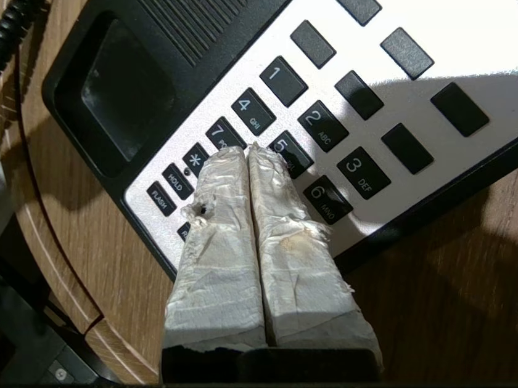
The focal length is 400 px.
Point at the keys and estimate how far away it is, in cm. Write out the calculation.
Location: (308, 121)
Edges: (308, 109), (338, 144)
Size in pixels = sqrt((338 - 308)^2 + (144 - 109)^2) = 46 px
Physical size ≈ 1.5 cm
Distance = focal length * physical size / size in pixels = 400 * 1.5 / 46 = 13.0 cm
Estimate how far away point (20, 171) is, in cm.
24.9
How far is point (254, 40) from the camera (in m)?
0.13
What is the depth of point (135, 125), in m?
0.18
